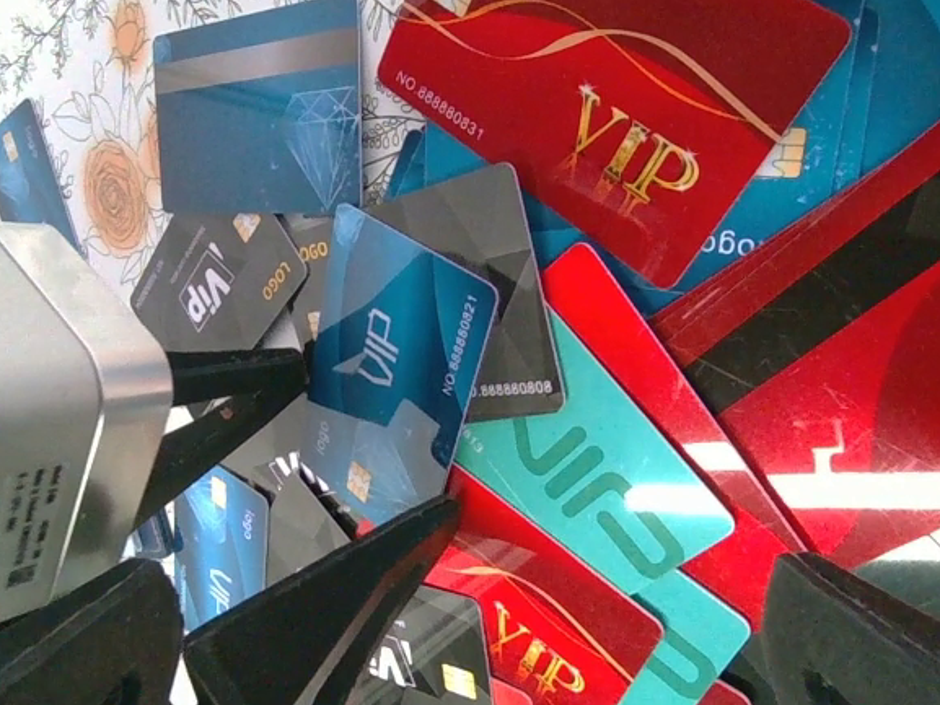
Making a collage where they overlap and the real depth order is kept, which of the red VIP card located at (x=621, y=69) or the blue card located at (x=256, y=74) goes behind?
The blue card
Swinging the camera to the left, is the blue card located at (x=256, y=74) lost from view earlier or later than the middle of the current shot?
Later
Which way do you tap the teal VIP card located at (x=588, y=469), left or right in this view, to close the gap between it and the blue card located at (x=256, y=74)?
Left
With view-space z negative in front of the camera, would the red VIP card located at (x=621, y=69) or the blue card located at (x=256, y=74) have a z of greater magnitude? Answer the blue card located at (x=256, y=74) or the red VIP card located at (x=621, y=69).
The blue card
